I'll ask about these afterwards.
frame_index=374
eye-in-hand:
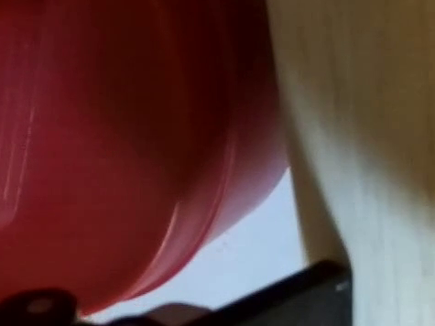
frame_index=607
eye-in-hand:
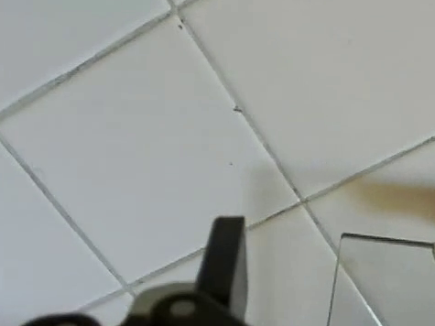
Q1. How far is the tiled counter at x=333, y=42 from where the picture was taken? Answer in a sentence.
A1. I'd estimate 11.6 inches.

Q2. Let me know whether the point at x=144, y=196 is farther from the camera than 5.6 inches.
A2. Yes

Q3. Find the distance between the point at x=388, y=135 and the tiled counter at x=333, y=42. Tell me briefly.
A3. Close to 2.1 inches.

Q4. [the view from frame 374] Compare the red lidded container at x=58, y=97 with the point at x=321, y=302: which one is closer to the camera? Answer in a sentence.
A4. That's the point at x=321, y=302.

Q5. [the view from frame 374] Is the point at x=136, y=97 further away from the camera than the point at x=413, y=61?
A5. Yes

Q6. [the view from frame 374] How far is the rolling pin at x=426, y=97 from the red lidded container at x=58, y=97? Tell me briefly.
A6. About 3.2 inches apart.

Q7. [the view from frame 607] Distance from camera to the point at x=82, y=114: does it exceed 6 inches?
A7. Yes

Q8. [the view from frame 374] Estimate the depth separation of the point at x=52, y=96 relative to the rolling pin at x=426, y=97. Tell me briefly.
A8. Roughly 1.4 inches farther from the camera.

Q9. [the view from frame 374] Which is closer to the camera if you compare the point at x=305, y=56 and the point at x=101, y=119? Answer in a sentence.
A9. It looks like the point at x=305, y=56 is nearer.

